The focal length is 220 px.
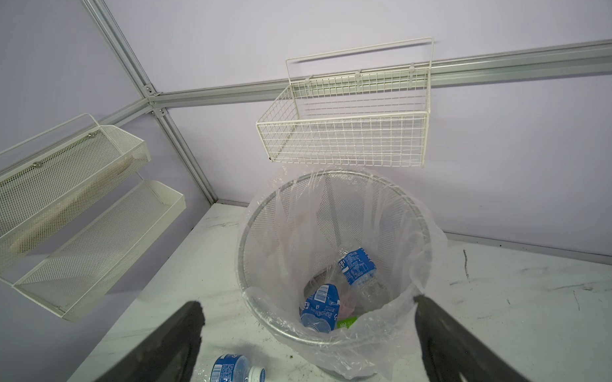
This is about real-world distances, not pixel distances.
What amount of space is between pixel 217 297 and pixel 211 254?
5.81 inches

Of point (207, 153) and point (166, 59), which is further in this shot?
point (207, 153)

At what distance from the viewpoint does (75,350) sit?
0.58m

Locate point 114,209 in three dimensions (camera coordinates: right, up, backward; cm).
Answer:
(-52.0, -4.7, -60.3)

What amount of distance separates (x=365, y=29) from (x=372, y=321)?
41.1 cm

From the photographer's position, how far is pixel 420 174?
0.52 metres

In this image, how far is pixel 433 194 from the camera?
0.55m

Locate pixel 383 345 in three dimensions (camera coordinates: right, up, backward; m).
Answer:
(0.074, -0.138, -0.218)

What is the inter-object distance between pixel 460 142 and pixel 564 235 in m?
0.32

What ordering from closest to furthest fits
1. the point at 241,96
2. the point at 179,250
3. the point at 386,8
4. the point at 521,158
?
the point at 386,8
the point at 521,158
the point at 241,96
the point at 179,250

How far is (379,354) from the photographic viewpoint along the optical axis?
230mm

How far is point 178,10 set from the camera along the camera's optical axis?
18.75 inches

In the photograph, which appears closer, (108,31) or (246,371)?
(246,371)

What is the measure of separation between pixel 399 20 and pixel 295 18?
183 mm

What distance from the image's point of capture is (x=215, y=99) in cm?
57.0

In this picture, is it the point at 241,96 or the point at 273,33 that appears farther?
the point at 241,96

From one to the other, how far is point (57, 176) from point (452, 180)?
2.928 feet

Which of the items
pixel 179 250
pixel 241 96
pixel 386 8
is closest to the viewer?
pixel 386 8

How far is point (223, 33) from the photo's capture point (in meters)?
0.47

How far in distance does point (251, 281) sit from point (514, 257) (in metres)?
0.58

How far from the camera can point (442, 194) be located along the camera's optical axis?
0.54m

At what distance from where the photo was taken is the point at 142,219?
26.10 inches

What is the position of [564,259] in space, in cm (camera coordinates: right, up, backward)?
(55.3, -13.7, -48.3)
